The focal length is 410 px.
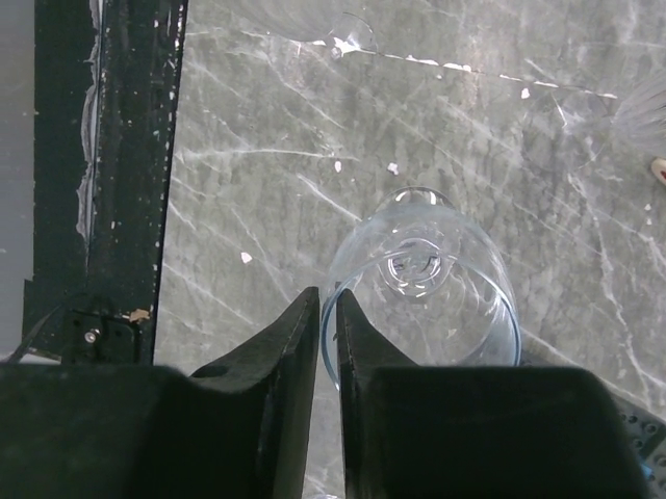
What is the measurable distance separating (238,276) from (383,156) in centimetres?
15.3

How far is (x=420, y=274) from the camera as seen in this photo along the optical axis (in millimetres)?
323

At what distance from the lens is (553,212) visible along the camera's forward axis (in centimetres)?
30.1

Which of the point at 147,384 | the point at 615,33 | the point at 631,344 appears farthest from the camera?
the point at 631,344

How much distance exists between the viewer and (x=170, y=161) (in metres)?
0.329

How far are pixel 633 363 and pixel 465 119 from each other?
0.760 ft

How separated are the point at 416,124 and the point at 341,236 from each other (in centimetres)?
10.1

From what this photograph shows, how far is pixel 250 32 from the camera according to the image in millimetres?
300

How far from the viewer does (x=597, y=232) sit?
300 mm

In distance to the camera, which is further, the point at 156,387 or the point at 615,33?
the point at 615,33

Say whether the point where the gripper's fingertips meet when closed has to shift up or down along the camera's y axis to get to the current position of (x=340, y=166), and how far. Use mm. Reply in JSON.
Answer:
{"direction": "up", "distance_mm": 80}

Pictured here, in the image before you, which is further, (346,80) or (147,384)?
(346,80)

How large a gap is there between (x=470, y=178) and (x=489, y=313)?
0.107 meters

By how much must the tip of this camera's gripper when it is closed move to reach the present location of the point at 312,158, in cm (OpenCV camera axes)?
(-1.6, -8.7, 16.5)

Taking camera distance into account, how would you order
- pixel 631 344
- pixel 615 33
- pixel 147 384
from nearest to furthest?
pixel 147 384 → pixel 615 33 → pixel 631 344

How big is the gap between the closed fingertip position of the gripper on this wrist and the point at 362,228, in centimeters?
17.6

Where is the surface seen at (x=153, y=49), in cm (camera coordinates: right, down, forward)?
(-14.3, -15.1, 31.0)

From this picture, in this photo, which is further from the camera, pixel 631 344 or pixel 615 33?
pixel 631 344

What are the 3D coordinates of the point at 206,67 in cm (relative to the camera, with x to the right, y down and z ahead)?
(-10.2, -13.7, 30.9)

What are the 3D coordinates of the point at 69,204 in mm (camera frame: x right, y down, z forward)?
(-229, -36, 342)

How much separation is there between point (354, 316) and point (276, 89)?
0.244 meters

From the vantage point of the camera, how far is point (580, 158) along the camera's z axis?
29.1 cm

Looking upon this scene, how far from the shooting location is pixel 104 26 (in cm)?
30.9

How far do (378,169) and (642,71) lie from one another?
0.623ft

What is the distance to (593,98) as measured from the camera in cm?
28.2

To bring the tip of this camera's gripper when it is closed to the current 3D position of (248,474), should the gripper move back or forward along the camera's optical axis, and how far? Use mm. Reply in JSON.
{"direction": "back", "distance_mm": 86}

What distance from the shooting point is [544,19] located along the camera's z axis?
275mm
